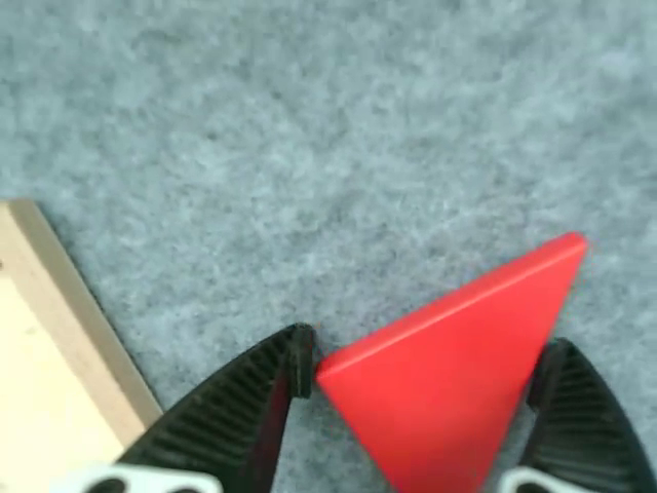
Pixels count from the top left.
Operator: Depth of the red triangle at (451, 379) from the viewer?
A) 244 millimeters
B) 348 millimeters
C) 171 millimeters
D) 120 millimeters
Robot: D)
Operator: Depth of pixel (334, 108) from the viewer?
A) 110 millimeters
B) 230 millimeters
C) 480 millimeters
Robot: A)
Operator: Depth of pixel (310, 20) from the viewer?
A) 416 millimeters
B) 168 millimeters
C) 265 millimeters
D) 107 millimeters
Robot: D)
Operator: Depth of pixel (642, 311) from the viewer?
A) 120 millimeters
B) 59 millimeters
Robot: A)
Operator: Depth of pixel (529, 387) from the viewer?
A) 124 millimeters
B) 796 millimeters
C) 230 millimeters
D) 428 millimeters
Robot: A)
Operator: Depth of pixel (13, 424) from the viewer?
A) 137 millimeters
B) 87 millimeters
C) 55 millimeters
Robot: A)
